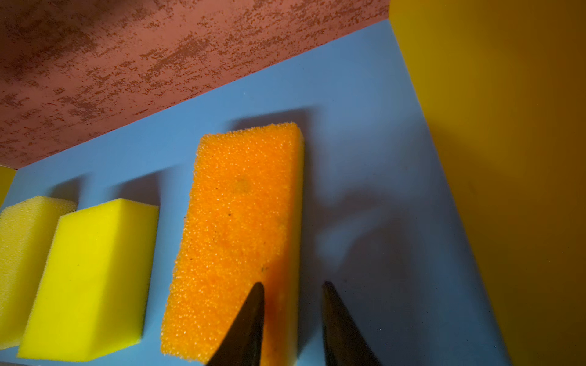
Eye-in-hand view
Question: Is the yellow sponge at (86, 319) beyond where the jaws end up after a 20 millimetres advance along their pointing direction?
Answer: No.

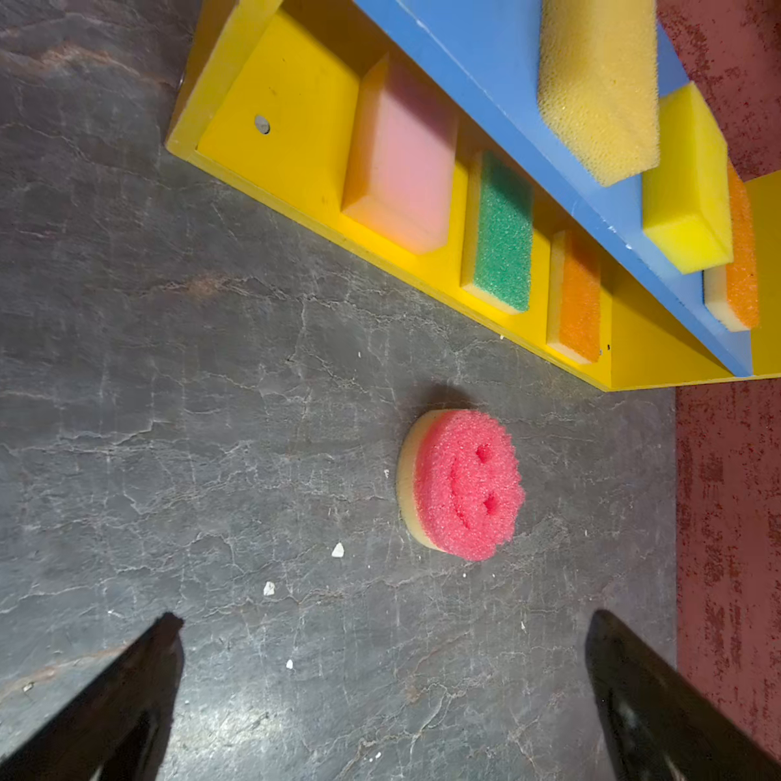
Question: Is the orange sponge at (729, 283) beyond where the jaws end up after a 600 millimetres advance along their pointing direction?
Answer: No.

